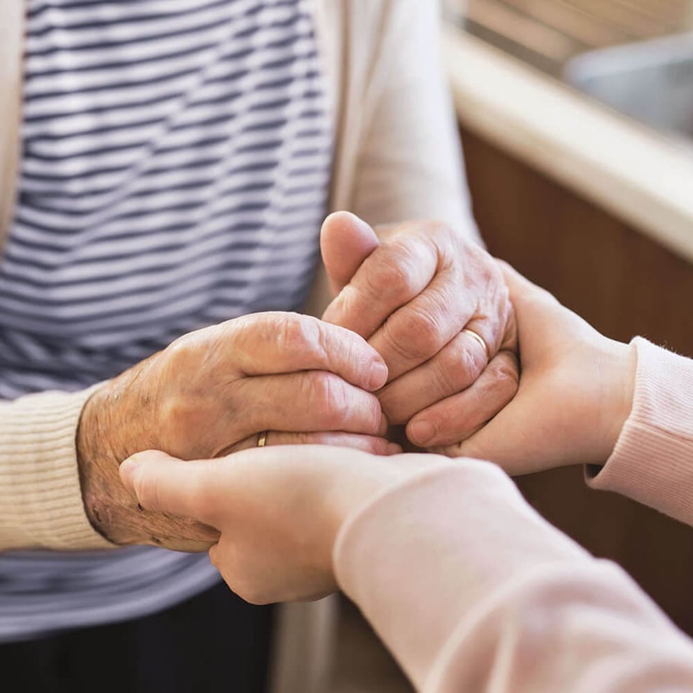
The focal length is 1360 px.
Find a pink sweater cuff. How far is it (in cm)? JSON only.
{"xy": [441, 555], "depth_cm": 54.8}
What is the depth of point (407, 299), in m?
0.751
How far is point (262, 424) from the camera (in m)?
0.686
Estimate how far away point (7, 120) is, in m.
0.787
